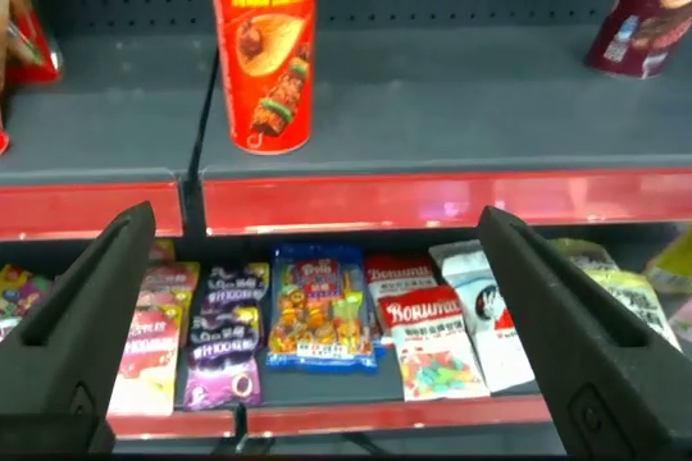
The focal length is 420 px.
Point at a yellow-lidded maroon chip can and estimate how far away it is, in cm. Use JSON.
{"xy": [264, 26], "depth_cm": 25.7}
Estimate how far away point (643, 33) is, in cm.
38.6
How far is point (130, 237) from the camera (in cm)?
11.0
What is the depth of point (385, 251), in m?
0.784
